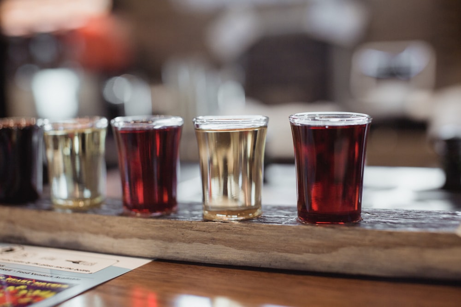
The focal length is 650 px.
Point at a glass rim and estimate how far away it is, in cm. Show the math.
Position in the image: (329, 118)
Opposite edges: (289, 118), (372, 118)
Size in pixels = 372 - 289 = 83 px
Actual size: about 5.4 cm
Depth = focal length * actual size / size in pixels = 650 * 5.4 / 83 = 42.3 cm
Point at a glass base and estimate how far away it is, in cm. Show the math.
Position in the image: (329, 218)
Opposite edges: (298, 218), (361, 218)
Size in pixels = 361 - 298 = 63 px
Actual size: about 4.2 cm
Depth = focal length * actual size / size in pixels = 650 * 4.2 / 63 = 43.3 cm
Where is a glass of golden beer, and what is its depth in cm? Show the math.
Position in the image: (231, 165)
Opposite edges: (231, 116), (232, 220)
Size in pixels = sqrt((232 - 231)^2 + (220 - 116)^2) = 104 px
Actual size: about 7.2 cm
Depth = focal length * actual size / size in pixels = 650 * 7.2 / 104 = 45.0 cm
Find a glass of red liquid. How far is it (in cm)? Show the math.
Position in the image: (329, 165)
Opposite edges: (328, 223), (330, 112)
Size in pixels = sqrt((330 - 328)^2 + (223 - 112)^2) = 111 px
Actual size: about 7.2 cm
Depth = focal length * actual size / size in pixels = 650 * 7.2 / 111 = 42.2 cm
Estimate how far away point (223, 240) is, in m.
0.443
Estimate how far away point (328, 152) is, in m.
0.420
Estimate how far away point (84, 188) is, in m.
0.519
